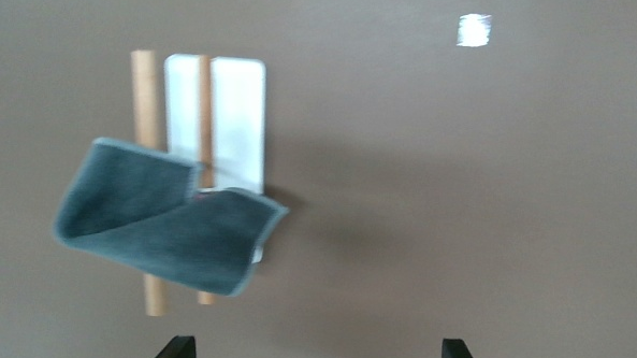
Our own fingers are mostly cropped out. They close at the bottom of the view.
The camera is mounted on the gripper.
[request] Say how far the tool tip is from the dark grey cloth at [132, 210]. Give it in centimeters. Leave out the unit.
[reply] 25
